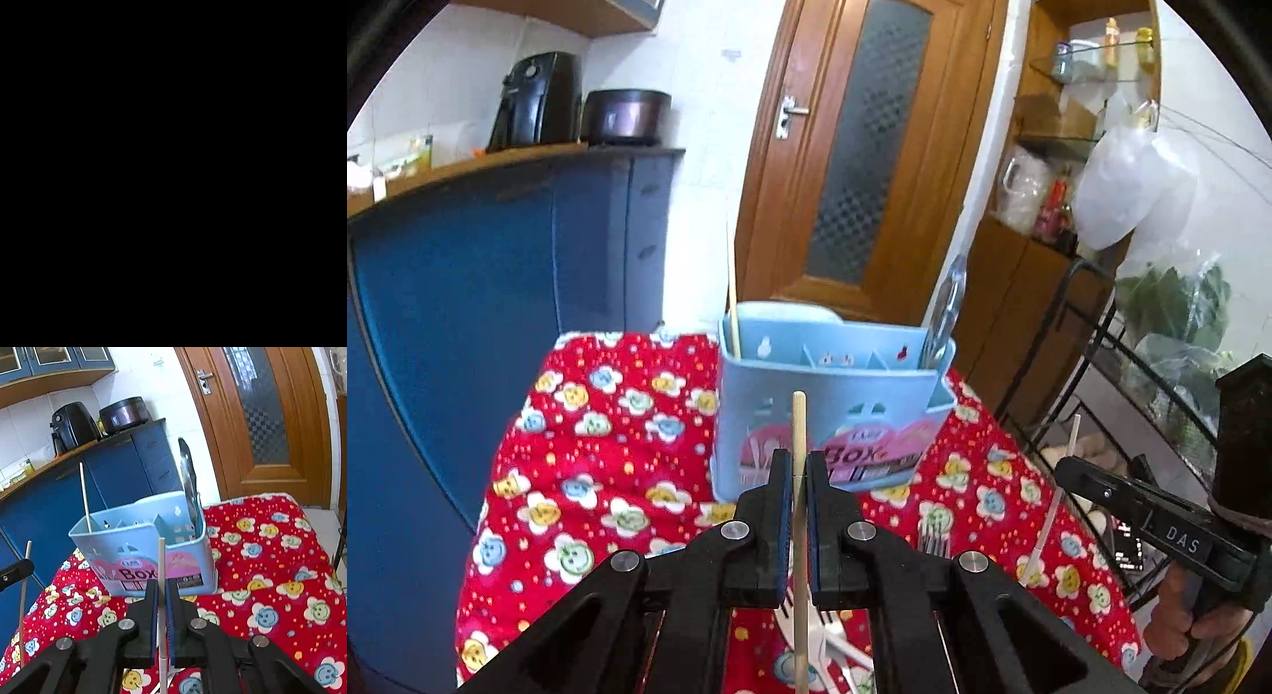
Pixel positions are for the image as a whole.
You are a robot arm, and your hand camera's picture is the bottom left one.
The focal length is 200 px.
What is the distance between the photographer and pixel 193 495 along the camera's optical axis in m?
0.251

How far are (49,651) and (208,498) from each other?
1.599 meters

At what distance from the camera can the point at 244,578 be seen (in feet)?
0.938

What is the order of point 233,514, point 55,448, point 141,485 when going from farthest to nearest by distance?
point 141,485
point 55,448
point 233,514

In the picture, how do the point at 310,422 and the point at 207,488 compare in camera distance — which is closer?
the point at 310,422

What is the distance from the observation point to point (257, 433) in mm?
1159

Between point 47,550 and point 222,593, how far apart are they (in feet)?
2.225

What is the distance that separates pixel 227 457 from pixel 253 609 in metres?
1.275

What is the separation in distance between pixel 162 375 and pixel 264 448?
0.853 m

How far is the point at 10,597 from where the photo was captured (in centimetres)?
50.2

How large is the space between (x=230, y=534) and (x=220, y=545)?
0.112 feet

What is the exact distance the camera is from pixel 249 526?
383 mm

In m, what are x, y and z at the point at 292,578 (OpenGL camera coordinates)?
(0.175, -0.080, -0.249)

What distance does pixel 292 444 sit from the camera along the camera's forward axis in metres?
1.080

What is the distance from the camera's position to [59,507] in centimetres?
71.2

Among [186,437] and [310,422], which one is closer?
[310,422]

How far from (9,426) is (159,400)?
3.389ft

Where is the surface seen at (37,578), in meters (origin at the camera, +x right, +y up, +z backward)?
(-0.508, -0.210, -0.609)

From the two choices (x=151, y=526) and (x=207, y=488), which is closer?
(x=151, y=526)

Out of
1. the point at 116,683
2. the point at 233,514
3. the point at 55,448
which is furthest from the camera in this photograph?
the point at 55,448

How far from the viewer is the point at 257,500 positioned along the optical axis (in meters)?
0.434

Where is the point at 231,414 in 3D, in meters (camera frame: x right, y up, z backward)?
(0.382, 0.688, -1.157)

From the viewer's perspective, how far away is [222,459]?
4.465ft
